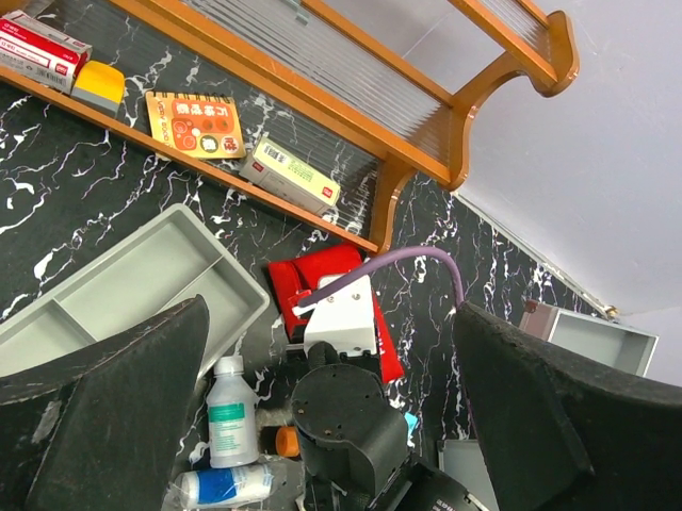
the divided grey tray @ <129, 277> distance to camera = 0.410 m
the blue-and-white roll @ <224, 485> distance to camera = 0.374 m
the white bottle @ <231, 414> distance to camera = 0.384 m
